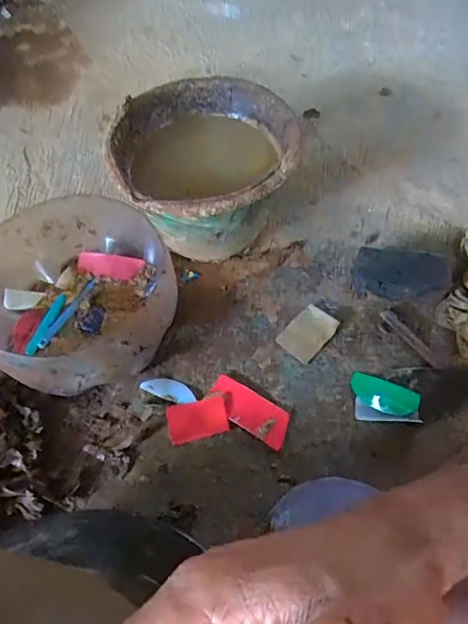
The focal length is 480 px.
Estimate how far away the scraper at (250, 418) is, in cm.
60.5
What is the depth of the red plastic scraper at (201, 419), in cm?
60.3
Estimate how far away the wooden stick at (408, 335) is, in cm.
64.9
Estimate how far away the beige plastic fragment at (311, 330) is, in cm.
65.5
